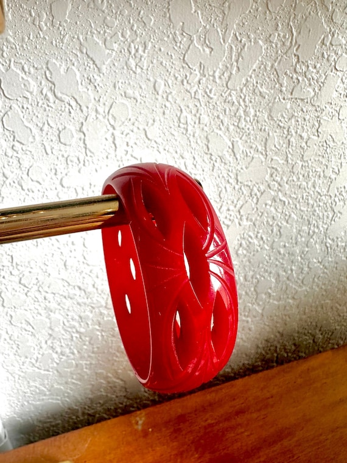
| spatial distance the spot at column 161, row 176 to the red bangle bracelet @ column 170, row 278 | 3.9 cm. |
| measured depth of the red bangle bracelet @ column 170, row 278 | 20.1 cm. |
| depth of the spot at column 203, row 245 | 20.8 cm. |
